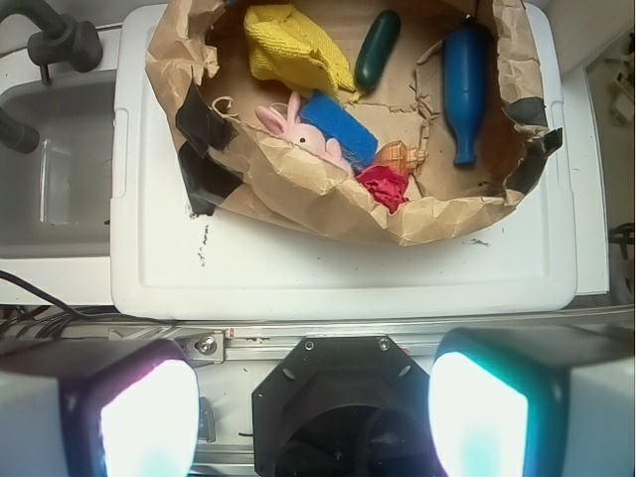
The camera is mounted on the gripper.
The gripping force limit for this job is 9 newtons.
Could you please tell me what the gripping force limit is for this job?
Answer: The gripping force limit is 9 newtons.
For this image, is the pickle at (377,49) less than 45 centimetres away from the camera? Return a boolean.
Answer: true
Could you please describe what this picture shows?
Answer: An open brown paper bag on a white plastic surface holds several colourful items, including a pink bunny toy, with a gripper's parts along the bottom and a grey sink at the left.
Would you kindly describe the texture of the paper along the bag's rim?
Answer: The paper looks crumpled and creased.
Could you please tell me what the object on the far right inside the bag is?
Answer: It is a blue bottle-shaped object.
